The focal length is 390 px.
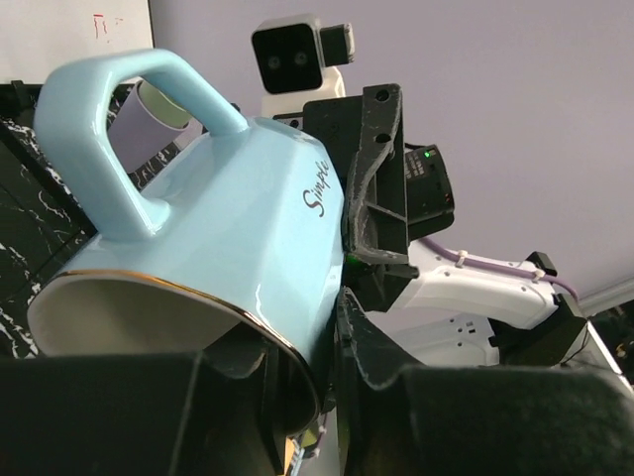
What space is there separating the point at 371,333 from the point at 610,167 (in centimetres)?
72.5

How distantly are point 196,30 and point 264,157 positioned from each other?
0.73 metres

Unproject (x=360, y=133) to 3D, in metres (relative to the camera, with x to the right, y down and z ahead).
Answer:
(0.022, -0.056, 0.201)

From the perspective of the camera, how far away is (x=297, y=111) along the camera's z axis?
24.4cm

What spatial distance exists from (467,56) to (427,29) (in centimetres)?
7.8

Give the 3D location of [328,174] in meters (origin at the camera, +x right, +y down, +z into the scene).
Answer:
(0.004, -0.028, 0.158)

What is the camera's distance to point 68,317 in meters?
0.12

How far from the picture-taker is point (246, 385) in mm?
49

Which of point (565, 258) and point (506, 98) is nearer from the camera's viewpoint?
point (506, 98)

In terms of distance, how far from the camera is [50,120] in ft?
0.28

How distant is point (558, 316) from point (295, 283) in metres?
0.39

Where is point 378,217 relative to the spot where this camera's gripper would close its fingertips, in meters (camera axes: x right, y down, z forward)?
(0.033, -0.032, 0.052)

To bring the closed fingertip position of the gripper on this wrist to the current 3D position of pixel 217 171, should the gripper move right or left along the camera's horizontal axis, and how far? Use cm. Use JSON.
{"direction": "left", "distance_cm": 3.2}

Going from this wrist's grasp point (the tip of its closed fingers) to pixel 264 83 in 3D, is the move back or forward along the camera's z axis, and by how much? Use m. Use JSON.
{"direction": "forward", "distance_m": 0.105}

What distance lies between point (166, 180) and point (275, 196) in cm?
3.8

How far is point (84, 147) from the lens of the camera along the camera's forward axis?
0.290ft

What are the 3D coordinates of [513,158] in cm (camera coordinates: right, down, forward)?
(33.8, -14.4, 66.3)

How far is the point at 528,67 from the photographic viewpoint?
60.5cm

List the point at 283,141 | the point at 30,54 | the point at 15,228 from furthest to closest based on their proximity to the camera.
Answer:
the point at 30,54 → the point at 15,228 → the point at 283,141

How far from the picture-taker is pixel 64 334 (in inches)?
4.60

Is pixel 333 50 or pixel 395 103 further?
pixel 333 50

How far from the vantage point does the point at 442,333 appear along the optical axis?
0.49 m

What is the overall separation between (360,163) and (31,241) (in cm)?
42.9

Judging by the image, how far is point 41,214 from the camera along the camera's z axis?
0.46 metres

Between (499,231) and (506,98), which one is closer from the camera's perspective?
(506,98)

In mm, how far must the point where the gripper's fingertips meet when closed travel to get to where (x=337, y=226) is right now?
27

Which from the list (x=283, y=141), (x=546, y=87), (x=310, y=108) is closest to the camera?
(x=283, y=141)
